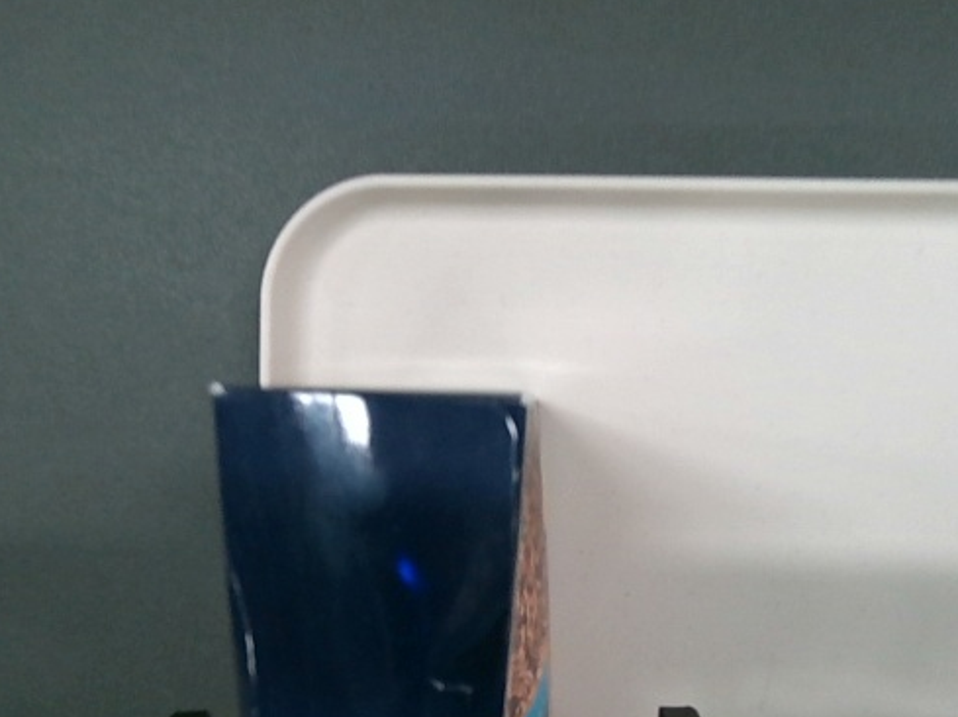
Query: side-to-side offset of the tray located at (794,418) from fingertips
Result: 90 millimetres right
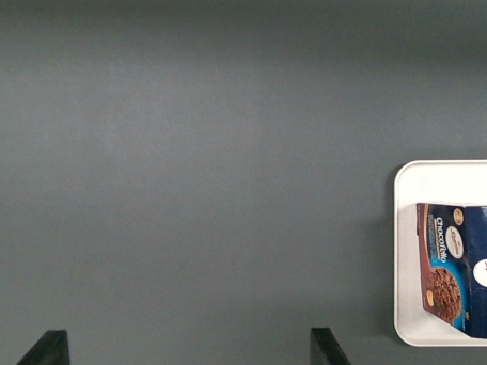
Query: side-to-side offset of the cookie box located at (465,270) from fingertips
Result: 220 millimetres right
